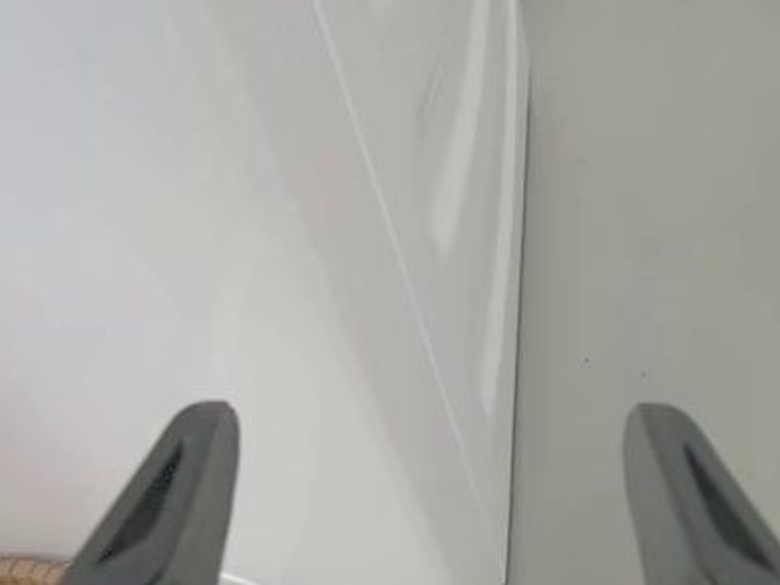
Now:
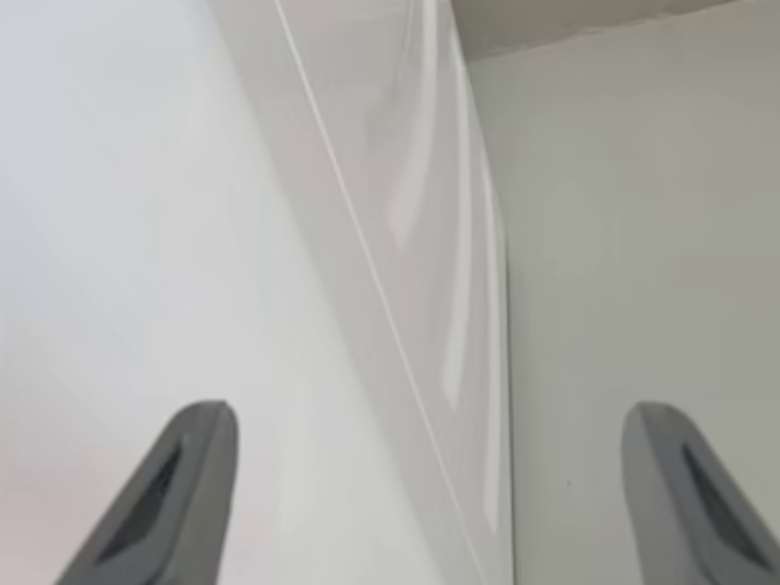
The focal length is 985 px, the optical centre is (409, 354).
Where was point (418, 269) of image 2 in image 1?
[407, 59]
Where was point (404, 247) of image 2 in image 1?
[386, 18]
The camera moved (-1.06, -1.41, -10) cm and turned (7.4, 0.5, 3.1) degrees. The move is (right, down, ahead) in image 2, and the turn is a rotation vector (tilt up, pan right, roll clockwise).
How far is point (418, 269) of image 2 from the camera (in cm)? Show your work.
Match in image 1: (407, 59)
Lens distortion: small
With the camera's turn undone = (407, 59) rotated by (-7.4, -0.5, -3.1) degrees = (386, 194)
Parallax in y = 194 - 269 = -75 px
Pixels from centre = 194 - 354 = -160 px
Depth = (focal length × move down - pixels from centre × move ahead) / parallax = (985 × (-1.41) - (-160) × (-10)) / (-75) = (-1388.85 - 1600) / (-75) = -2988.85 / (-75) = 39.9 cm
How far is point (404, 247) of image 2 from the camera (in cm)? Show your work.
Match in image 1: (386, 18)
Lens distortion: small
With the camera's turn undone = (386, 18) rotated by (-7.4, -0.5, -3.1) degrees = (364, 156)
Parallax in y = 156 - 247 = -91 px
Pixels from centre = 156 - 354 = -198 px
Depth = (focal length × move down - pixels from centre × move ahead) / parallax = (985 × (-1.41) - (-198) × (-10)) / (-91) = (-1388.85 - 1980) / (-91) = -3368.85 / (-91) = 37.0 cm
